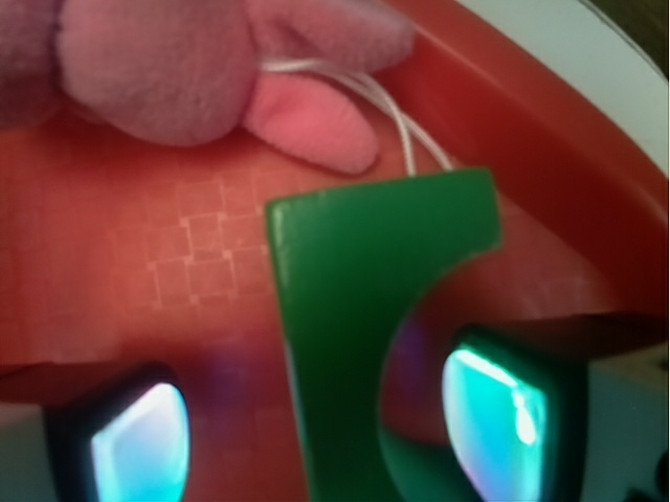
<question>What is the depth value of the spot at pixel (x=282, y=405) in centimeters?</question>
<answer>7</answer>
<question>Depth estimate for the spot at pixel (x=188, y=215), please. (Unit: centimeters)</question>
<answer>7</answer>
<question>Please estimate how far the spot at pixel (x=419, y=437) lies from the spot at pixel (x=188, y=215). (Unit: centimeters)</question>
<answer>7</answer>
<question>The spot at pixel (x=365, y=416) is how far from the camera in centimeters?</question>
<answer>4</answer>
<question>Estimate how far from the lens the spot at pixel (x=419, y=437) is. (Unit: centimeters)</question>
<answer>7</answer>
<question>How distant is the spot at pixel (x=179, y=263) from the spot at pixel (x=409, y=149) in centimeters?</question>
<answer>6</answer>
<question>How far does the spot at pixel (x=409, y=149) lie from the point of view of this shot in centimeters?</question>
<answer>7</answer>
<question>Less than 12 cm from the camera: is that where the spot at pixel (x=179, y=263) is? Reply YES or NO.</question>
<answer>YES</answer>
